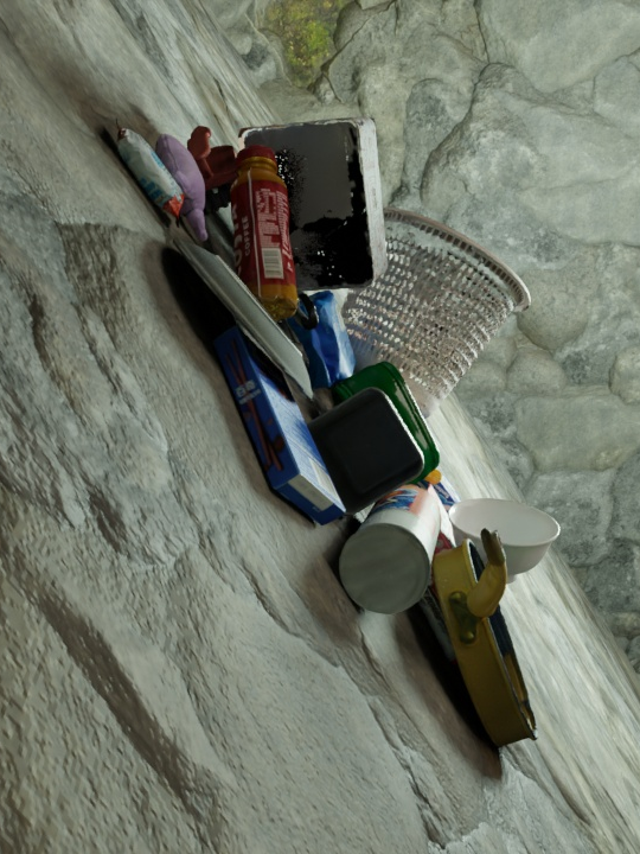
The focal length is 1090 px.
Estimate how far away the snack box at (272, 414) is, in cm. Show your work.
Endpoints: (232, 327), (320, 525)
Real size ≈ 17.4 cm
Size in pixels = √((320 − 232)² + (525 − 327)²) = 217 px
Depth = focal length × real size / size in pixels = 1090 × 17.4 / 217 = 87.4 cm
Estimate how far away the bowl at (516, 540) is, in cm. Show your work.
Endpoints: (457, 502), (538, 563)
Real size ≈ 10.8 cm
Size in pixels = √((538 − 457)² + (563 − 502)²) = 101 px
Depth = focal length × real size / size in pixels = 1090 × 10.8 / 101 = 116.6 cm
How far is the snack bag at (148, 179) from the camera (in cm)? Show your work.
Endpoints: (118, 128), (179, 217)
Real size ≈ 9.5 cm
Size in pixels = √((179 − 118)² + (217 − 128)²) = 108 px
Depth = focal length × real size / size in pixels = 1090 × 9.5 / 108 = 95.9 cm
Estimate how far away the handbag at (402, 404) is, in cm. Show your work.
Endpoints: (346, 378), (438, 466)
Real size ≈ 13.2 cm
Size in pixels = √((438 − 346)² + (466 − 378)²) = 127 px
Depth = focal length × real size / size in pixels = 1090 × 13.2 / 127 = 113.3 cm
